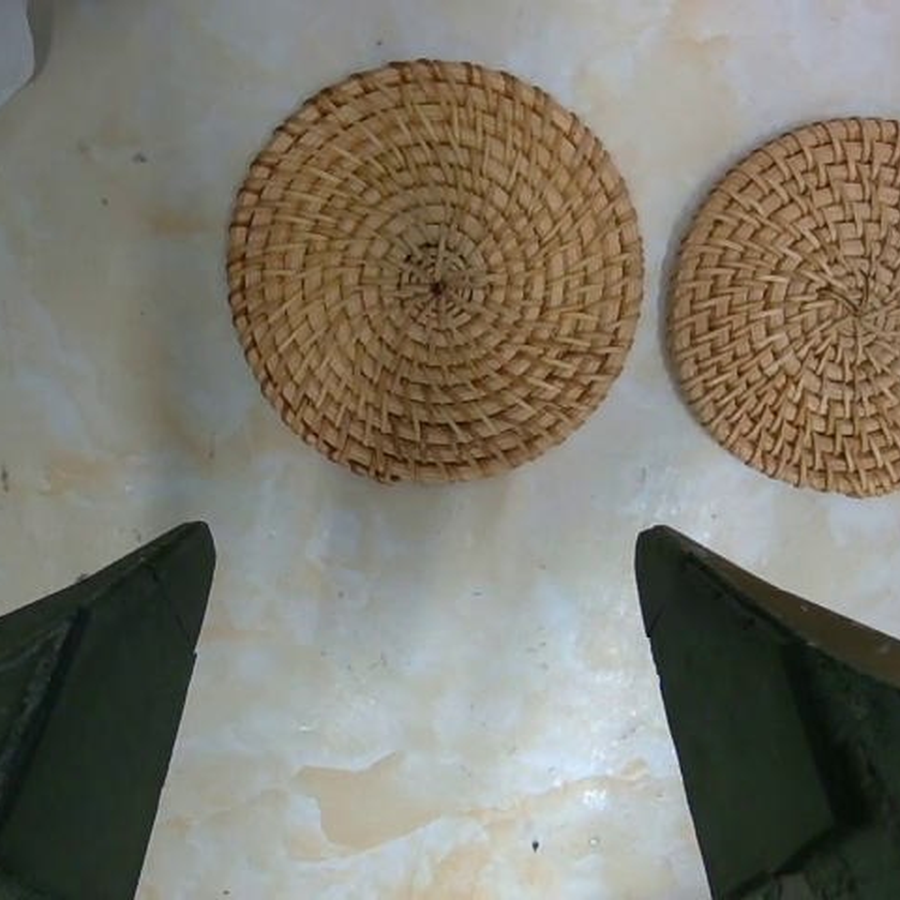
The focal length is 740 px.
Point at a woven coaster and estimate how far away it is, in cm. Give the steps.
Location: (437, 254)
Opposite edges: (369, 71), (501, 469)
Size in the image = sqrt((501 - 369)^2 + (469 - 71)^2) = 419 px
True size: about 10.6 cm
Distance = focal length * true size / size in the image = 740 * 10.6 / 419 = 18.7 cm
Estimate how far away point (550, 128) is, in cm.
18.4
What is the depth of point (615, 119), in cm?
18.8
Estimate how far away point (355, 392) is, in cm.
19.0
